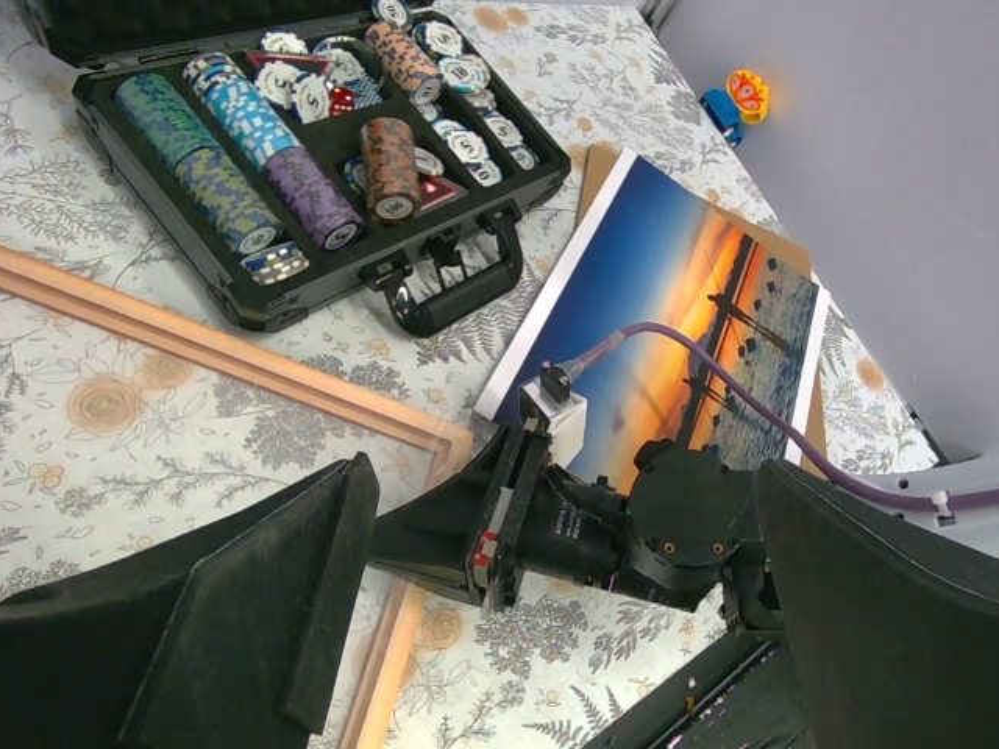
Before grasping the glossy black case handle, should you move the gripper right? (Y/N)
Answer: N
how far do I still have to push forward to be even with the glossy black case handle
Use millimetres.
Answer: 292mm
